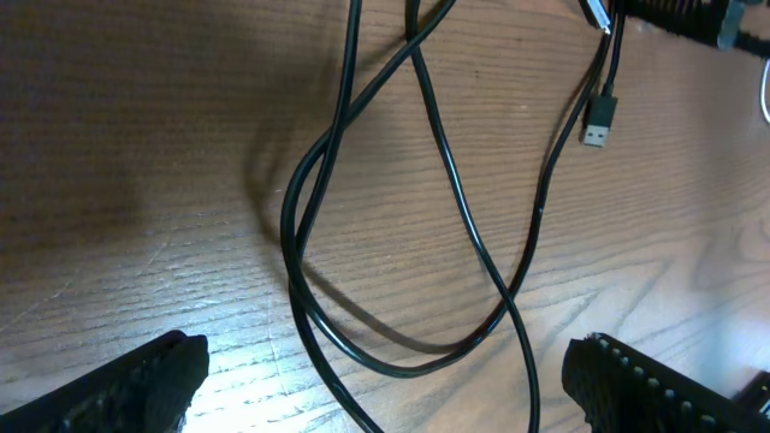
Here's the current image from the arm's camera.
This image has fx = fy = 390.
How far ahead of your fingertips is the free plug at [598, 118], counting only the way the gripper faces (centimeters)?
18.0 cm
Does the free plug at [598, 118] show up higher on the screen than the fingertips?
yes
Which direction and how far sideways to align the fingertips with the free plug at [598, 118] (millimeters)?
135 mm to the right
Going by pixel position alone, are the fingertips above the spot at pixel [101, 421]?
yes
